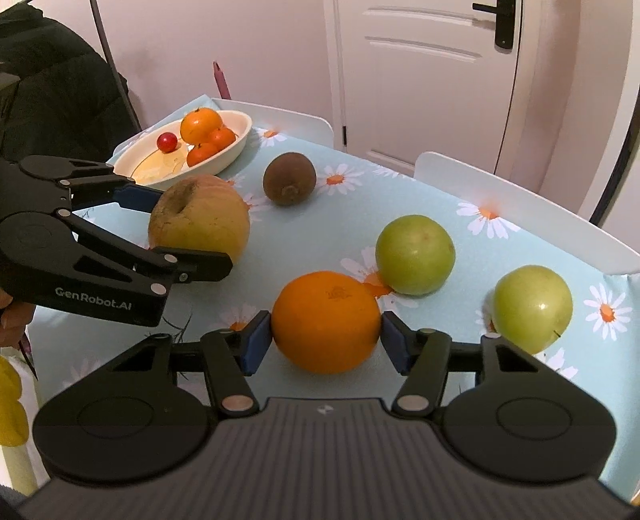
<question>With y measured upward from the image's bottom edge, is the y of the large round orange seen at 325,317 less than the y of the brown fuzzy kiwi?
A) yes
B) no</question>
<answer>A) yes</answer>
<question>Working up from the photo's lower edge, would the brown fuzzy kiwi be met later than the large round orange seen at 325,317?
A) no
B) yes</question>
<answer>B) yes</answer>
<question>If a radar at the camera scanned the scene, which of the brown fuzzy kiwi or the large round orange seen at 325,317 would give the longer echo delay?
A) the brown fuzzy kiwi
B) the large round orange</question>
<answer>A) the brown fuzzy kiwi</answer>
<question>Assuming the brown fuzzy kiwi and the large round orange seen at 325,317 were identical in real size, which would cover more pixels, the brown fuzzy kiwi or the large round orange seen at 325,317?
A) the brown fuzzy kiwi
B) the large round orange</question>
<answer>B) the large round orange</answer>
